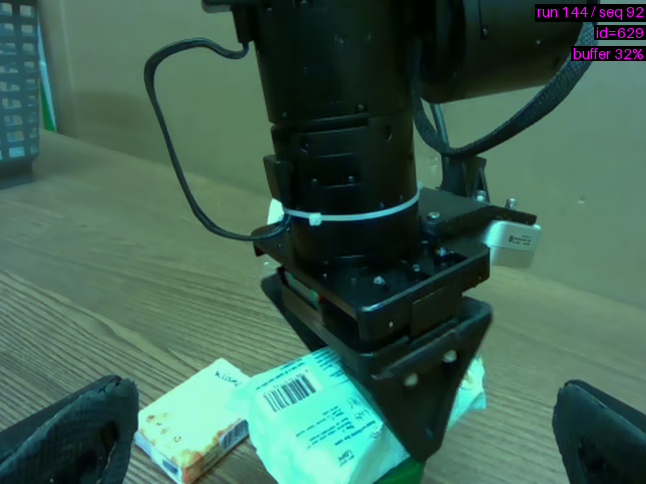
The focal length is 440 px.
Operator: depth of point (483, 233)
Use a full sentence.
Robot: The depth of point (483, 233) is 20 cm.
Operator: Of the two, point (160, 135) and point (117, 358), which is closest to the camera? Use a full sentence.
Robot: Measured from the camera, the closer of point (160, 135) and point (117, 358) is point (117, 358).
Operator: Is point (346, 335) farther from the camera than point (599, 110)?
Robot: No.
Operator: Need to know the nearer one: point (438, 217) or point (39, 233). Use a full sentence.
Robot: Checking point (438, 217) against point (39, 233), the one with less depth is point (438, 217).
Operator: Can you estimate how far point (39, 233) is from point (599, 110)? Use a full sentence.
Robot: In the real scene, point (599, 110) and point (39, 233) are separated by 68 cm, point to point.
